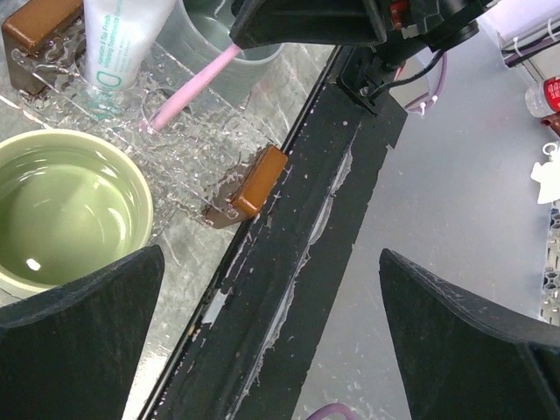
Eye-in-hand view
So how far away from us is the green mug near (55, 210) in this picture in millimetres? Answer: 273
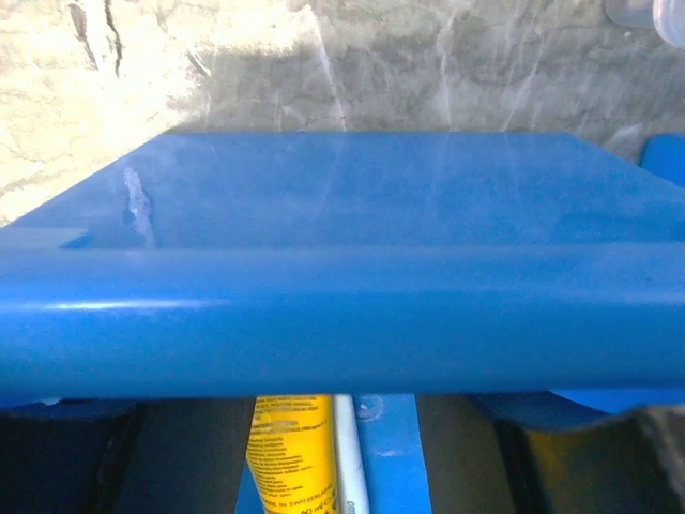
So how far away from us is the yellow tube near (294, 451) in this picture in millimetres? Answer: 170
